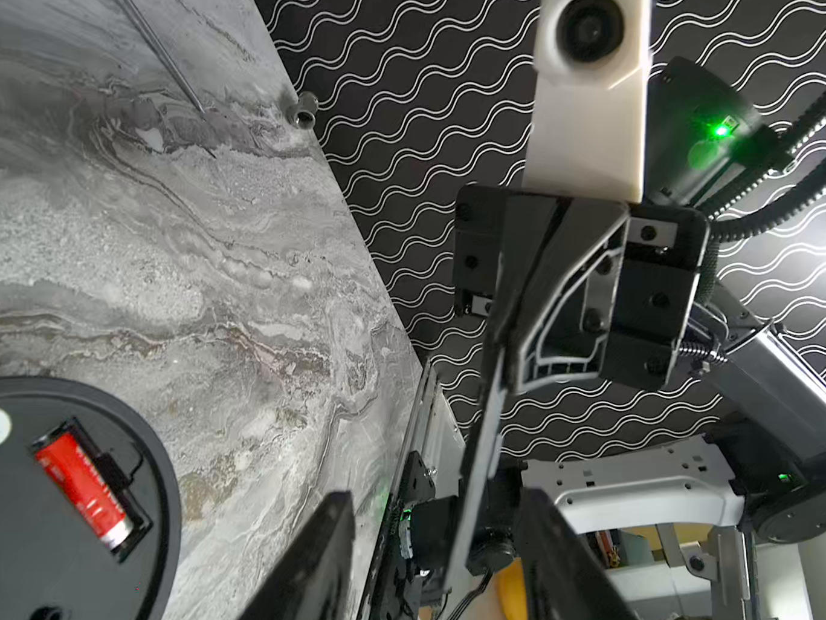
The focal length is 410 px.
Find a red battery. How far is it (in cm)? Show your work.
Position in the image: (63, 458)
Endpoints: (51, 442), (127, 537)
Size in pixels = sqrt((127 - 51)^2 + (537 - 442)^2) = 122 px
Physical size ≈ 4.6 cm
Depth = focal length * physical size / size in pixels = 410 * 4.6 / 122 = 15.5 cm
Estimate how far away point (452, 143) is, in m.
0.61
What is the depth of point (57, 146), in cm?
23.7
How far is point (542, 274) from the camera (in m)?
0.15
